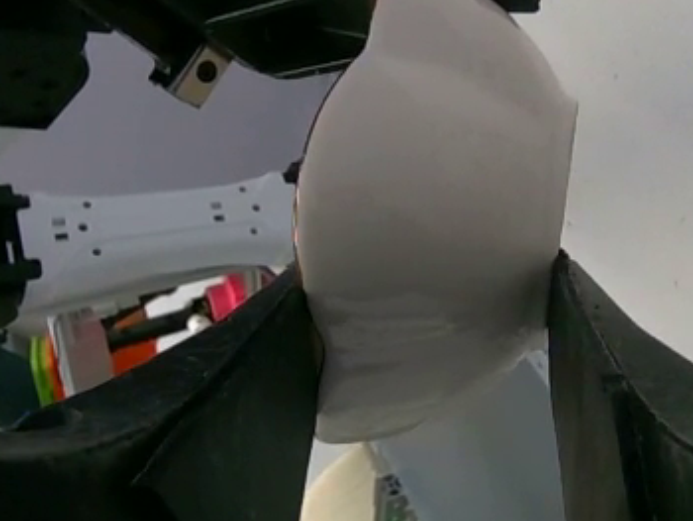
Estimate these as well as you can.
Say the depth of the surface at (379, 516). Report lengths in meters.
Estimated at 1.061 m.
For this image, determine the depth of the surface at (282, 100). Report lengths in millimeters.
Maybe 929 mm.
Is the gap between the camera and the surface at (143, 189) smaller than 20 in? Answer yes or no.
no
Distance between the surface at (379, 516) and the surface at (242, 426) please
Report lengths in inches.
40.0 in
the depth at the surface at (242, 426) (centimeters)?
I'd estimate 9.6 cm.
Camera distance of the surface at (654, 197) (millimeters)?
It's roughly 426 mm from the lens.
